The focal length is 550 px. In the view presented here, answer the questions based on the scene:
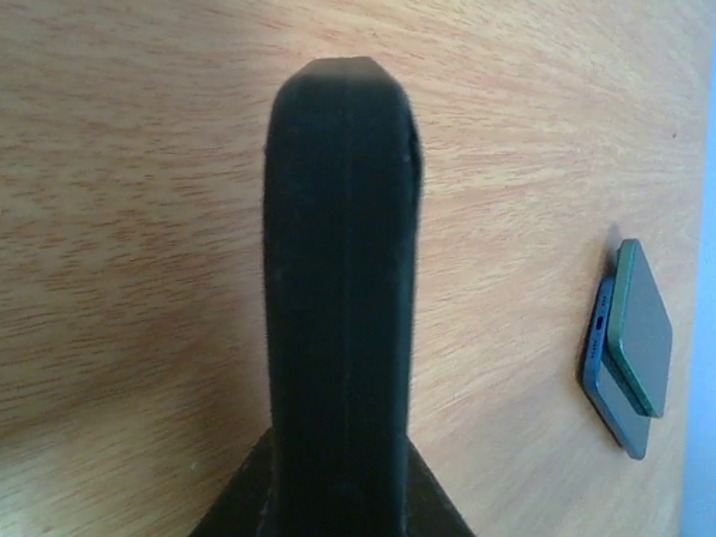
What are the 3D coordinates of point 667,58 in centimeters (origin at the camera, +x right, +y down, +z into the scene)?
(22.2, -15.1, 40.4)

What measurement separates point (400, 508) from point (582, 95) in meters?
0.269

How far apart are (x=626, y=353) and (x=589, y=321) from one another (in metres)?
0.026

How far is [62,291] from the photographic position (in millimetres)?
96

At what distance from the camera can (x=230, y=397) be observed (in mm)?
128

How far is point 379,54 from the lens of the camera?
0.157 m

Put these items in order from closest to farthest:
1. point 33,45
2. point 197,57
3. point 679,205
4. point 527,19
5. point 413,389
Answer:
point 33,45
point 197,57
point 413,389
point 527,19
point 679,205

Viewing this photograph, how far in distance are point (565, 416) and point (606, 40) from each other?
8.01 inches

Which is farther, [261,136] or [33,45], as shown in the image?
[261,136]

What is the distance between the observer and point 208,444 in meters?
0.124

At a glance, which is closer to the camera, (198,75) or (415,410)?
(198,75)

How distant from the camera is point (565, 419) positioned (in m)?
0.304

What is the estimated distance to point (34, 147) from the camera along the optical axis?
0.296 ft

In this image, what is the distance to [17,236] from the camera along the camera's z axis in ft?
0.294

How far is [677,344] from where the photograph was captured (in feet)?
1.680

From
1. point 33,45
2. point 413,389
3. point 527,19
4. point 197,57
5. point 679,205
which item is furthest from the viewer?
point 679,205

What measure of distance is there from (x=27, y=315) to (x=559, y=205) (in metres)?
0.239

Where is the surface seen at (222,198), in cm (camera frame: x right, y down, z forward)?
(-3.0, -1.5, 12.1)

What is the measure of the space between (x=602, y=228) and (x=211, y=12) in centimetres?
27.0

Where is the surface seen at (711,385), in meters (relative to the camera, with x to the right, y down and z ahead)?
(0.367, 0.121, 0.592)

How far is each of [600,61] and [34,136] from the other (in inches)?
11.40

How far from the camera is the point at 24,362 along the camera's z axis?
9.2 cm
